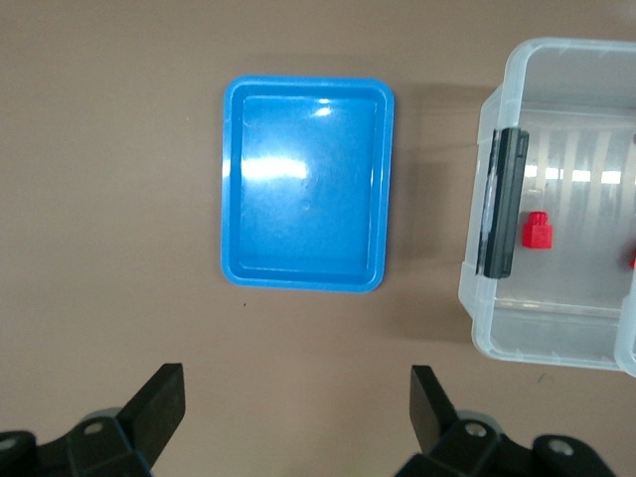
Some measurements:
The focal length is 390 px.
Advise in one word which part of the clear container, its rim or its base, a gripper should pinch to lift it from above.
Rim
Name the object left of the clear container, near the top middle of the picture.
A blue plastic tray
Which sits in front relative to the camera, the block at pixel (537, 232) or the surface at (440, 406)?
The surface at (440, 406).
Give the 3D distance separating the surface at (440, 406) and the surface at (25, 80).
Roughly 0.808 m.
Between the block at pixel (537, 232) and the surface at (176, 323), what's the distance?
Roughly 0.611 m.
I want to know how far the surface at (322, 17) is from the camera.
Roughly 0.601 m.
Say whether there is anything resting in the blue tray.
No, the blue tray is empty.
